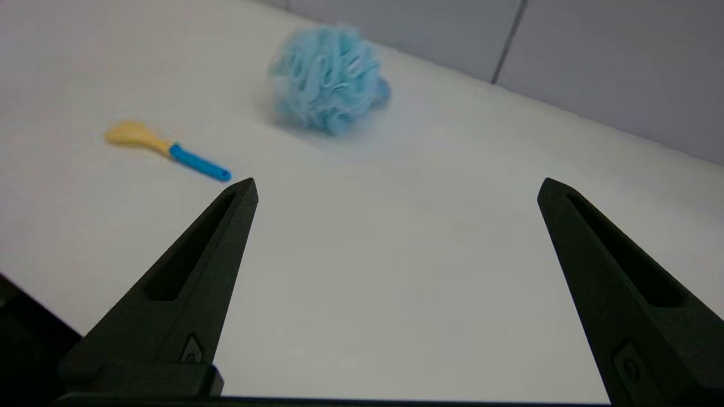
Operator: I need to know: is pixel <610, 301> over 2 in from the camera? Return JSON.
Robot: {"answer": true}
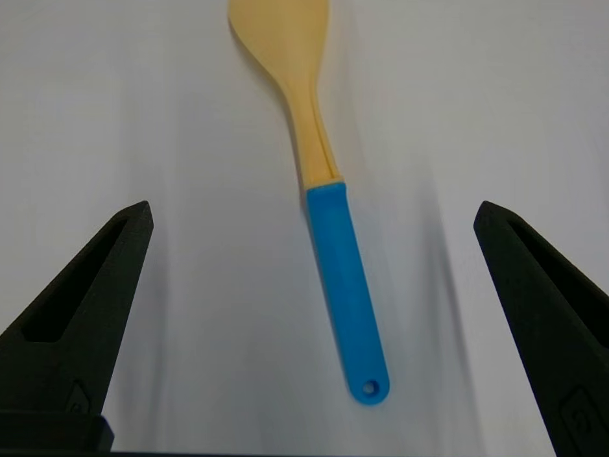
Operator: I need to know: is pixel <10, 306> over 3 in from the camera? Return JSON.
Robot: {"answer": true}
